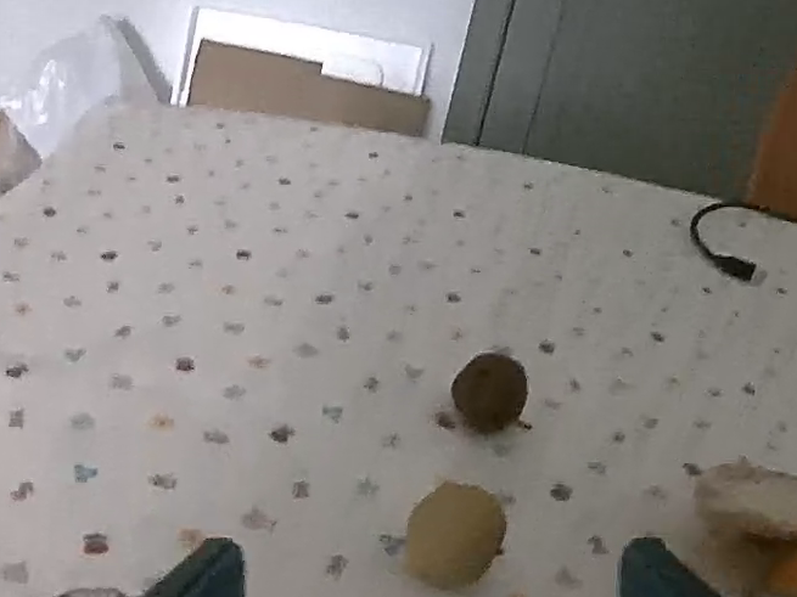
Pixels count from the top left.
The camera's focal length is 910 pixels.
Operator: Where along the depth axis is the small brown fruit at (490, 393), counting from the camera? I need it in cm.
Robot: 29.2
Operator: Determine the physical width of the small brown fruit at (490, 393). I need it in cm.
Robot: 2.5
